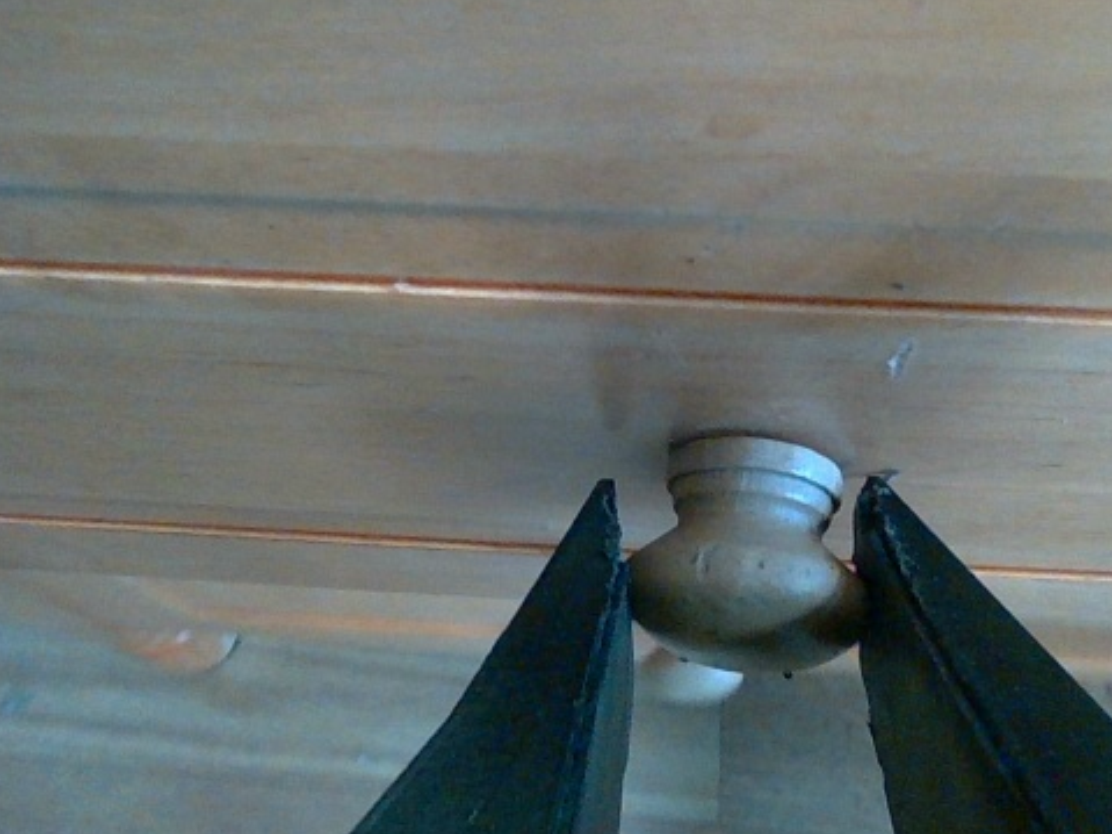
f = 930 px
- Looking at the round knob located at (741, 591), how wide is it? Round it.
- 2 cm
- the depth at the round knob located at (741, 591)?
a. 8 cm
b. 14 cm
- a
